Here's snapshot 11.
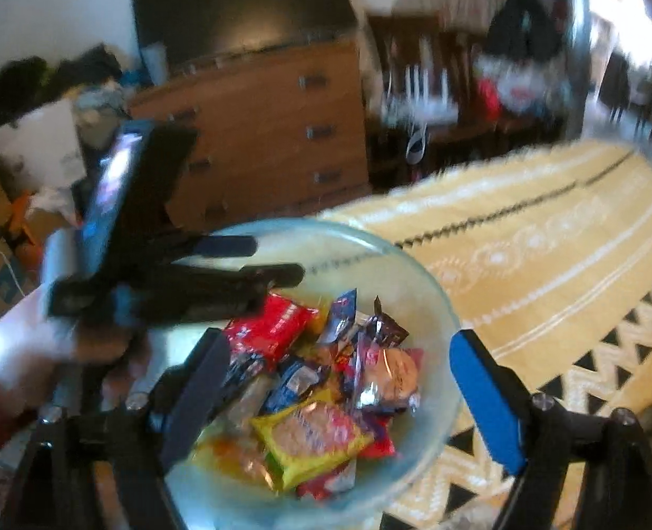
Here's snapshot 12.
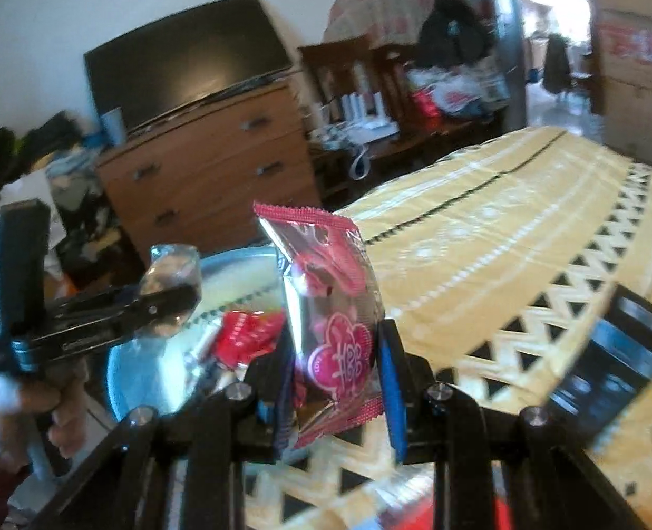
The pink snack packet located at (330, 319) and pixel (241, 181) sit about 118.4cm from each other.
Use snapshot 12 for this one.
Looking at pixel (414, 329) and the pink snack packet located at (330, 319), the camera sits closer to the pink snack packet located at (330, 319).
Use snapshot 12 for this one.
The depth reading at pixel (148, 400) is 36.2cm.
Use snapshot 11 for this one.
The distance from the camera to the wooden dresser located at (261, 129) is 100.7cm.
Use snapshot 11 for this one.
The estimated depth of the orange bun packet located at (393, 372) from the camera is 29.6cm.
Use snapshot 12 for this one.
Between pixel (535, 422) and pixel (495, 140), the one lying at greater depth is pixel (495, 140).
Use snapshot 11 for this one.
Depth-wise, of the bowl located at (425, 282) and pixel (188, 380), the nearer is pixel (188, 380).
